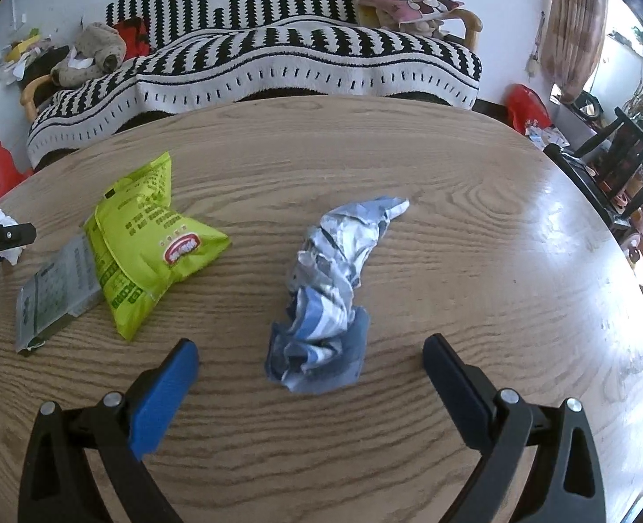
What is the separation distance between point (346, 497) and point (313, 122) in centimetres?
28.5

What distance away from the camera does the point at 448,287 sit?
0.453 ft

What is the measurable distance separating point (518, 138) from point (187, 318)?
1.389ft

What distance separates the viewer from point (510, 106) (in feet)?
4.51

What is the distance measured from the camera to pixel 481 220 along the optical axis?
17.0cm

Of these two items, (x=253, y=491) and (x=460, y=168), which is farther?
(x=460, y=168)

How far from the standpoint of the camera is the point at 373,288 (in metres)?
0.14

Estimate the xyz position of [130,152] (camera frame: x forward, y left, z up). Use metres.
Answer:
(0.228, 0.209, 0.121)

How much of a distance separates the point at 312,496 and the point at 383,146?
24.7 centimetres

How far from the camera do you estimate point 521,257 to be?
0.15 meters

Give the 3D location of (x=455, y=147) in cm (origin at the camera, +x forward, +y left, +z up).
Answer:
(23.1, -13.4, 11.3)

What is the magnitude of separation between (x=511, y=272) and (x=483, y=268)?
0.96 inches

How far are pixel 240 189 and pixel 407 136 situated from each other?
0.540 feet

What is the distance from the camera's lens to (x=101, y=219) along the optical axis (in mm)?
102

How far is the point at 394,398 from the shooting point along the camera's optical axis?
4.12 inches

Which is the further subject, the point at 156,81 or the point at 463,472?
the point at 156,81

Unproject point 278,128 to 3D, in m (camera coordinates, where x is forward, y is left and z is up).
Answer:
(0.237, 0.040, 0.127)

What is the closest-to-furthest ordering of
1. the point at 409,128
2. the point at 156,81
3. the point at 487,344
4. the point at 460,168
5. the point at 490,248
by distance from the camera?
1. the point at 487,344
2. the point at 490,248
3. the point at 460,168
4. the point at 409,128
5. the point at 156,81

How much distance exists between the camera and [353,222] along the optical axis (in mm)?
133

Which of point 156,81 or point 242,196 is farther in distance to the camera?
point 156,81

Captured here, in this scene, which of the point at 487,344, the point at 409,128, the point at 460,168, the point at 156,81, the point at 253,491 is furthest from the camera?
the point at 156,81

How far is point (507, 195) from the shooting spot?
19.2cm

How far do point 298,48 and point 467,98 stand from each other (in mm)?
562
